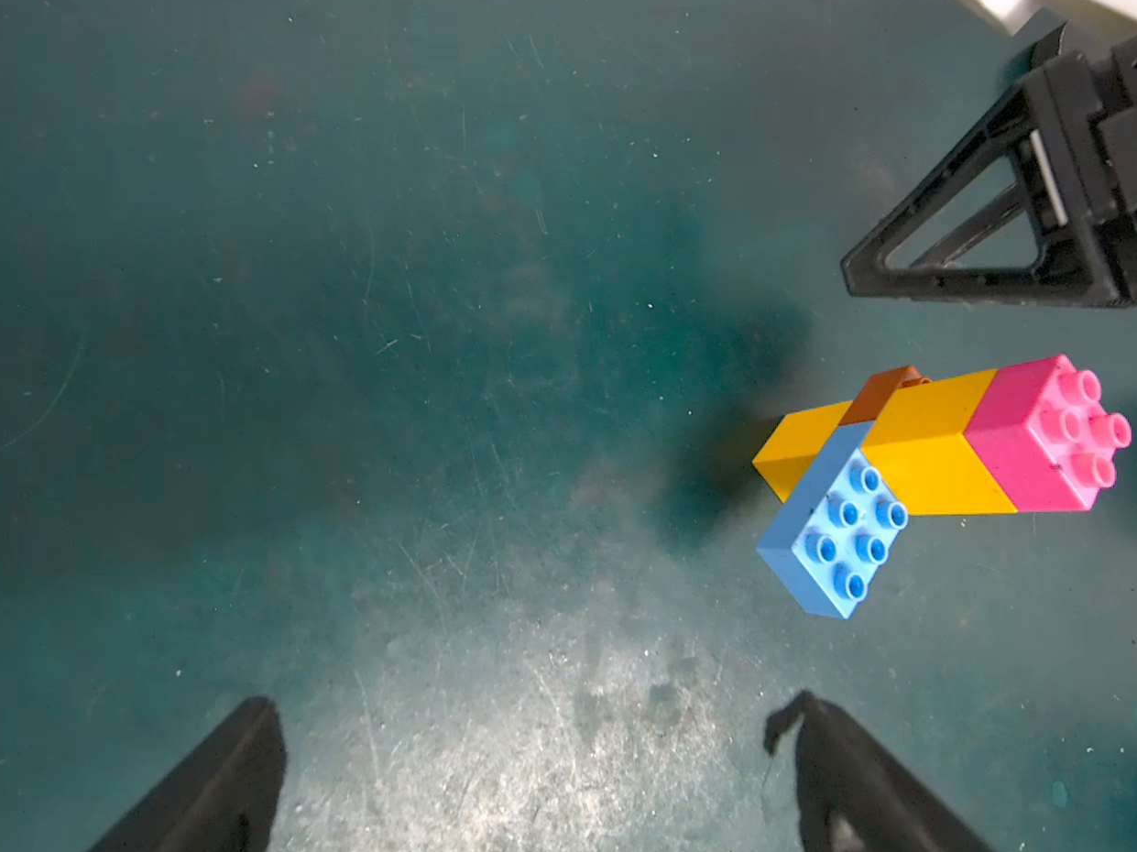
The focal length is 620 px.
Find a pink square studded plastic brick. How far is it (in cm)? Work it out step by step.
Position in the image: (1043, 432)
Opposite edges: (993, 476), (1099, 400)
Apparent size = sqrt((1099 - 993)^2 + (476 - 400)^2) = 130 px
Real size ≈ 3.8 cm
Distance = focal length * real size / apparent size = 620 * 3.8 / 130 = 18.1 cm
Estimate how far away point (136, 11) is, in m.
0.21
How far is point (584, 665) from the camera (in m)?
0.23
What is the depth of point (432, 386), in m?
0.23
